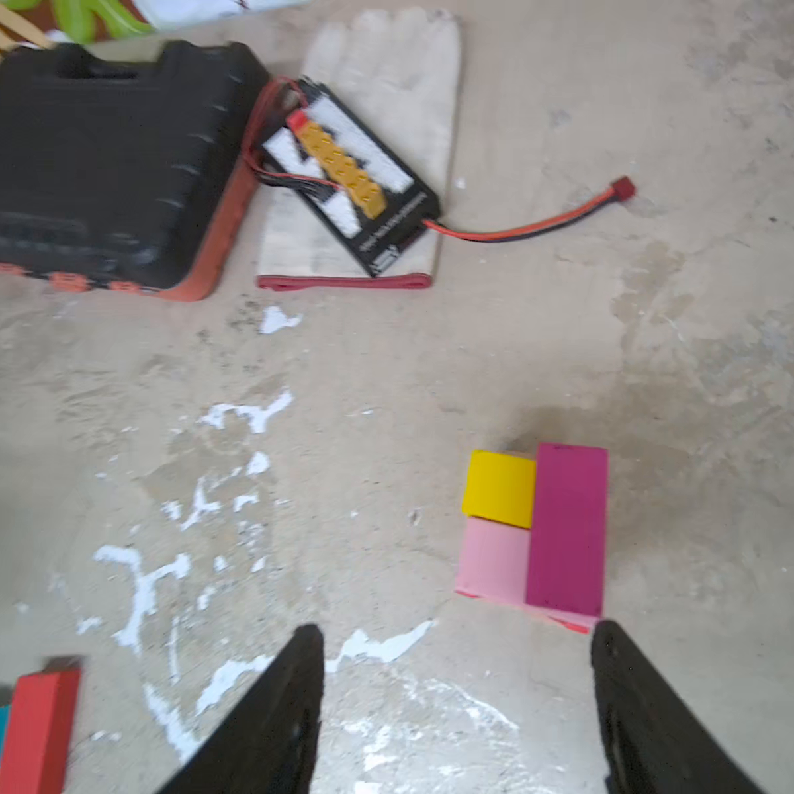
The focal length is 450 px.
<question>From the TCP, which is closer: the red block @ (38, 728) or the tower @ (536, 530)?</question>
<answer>tower</answer>
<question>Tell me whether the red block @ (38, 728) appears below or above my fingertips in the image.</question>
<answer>below</answer>
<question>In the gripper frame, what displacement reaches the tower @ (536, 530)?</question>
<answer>right 3.4 cm, down 3.7 cm and forward 7.4 cm</answer>
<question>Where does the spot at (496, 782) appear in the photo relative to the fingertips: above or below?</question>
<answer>below</answer>
